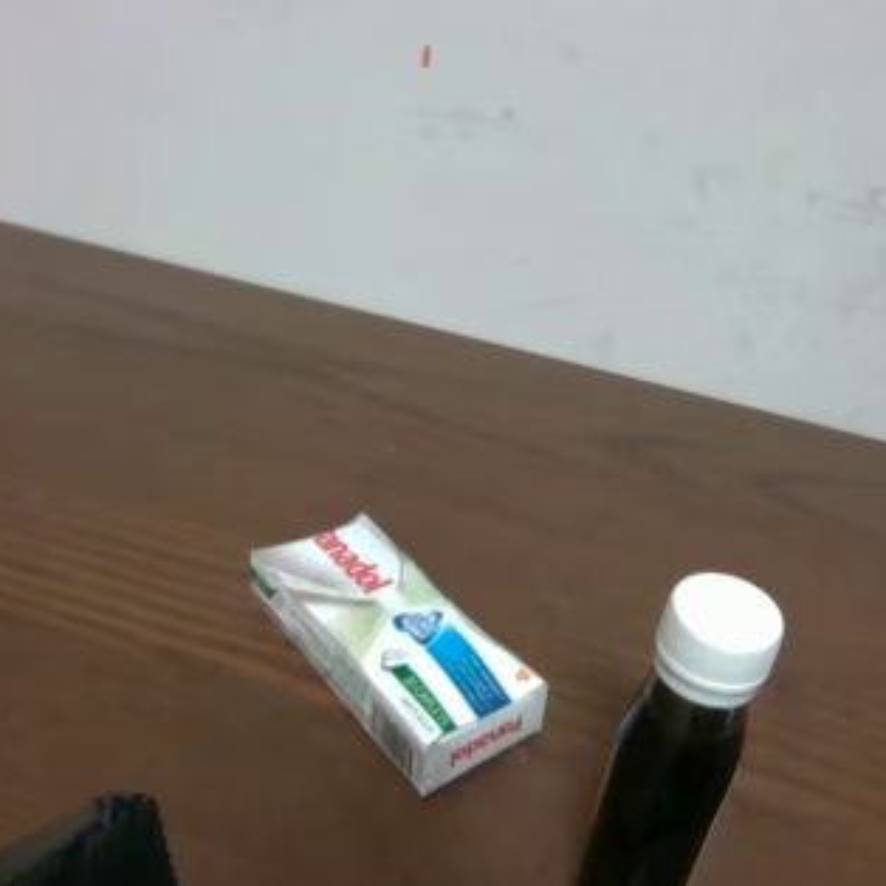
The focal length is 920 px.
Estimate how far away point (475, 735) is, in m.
0.294
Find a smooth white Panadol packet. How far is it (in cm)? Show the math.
Position in the image: (441, 692)
Edge pixels: (336, 691), (445, 596)
Span in pixels = √((445 - 336)² + (691 - 596)²) = 145 px
Physical span ≈ 4.9 cm
Depth = focal length · physical span / span in pixels = 920 · 4.9 / 145 = 31.1 cm
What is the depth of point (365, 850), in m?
0.276
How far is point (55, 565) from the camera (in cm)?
35.7
